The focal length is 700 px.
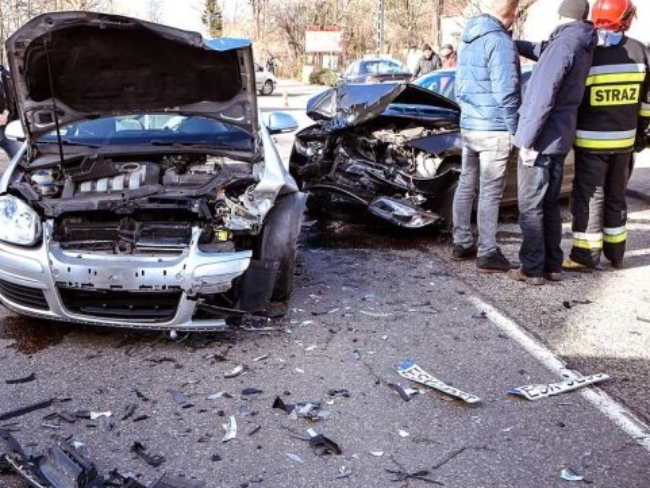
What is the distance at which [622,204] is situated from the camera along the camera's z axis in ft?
20.3

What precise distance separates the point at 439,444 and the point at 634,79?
12.7 ft

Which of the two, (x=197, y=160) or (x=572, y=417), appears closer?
(x=572, y=417)

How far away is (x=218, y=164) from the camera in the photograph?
5206mm

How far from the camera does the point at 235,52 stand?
526 cm

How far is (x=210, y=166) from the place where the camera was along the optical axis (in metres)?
5.18

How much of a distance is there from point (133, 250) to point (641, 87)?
4.29 metres

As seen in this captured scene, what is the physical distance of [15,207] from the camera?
4.35 meters

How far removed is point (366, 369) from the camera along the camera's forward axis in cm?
414

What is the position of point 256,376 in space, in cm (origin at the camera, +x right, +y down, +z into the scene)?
(-40, 76, 398)

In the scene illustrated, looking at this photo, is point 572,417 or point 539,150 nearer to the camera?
point 572,417

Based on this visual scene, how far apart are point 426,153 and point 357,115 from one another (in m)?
0.78

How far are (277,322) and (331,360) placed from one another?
0.71 m

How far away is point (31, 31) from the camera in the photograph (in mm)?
4785

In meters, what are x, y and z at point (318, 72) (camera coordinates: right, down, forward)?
(-0.49, -10.30, 43.16)

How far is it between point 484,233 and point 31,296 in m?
3.75

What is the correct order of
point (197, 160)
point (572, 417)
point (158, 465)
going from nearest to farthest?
point (158, 465)
point (572, 417)
point (197, 160)

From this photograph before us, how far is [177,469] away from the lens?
118 inches

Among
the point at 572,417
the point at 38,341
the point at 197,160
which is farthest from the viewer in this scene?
the point at 197,160

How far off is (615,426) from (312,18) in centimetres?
5453

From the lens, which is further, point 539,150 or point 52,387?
point 539,150

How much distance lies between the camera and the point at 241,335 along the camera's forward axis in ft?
15.1

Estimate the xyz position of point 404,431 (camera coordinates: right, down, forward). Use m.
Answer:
(0.38, 0.92, 3.44)
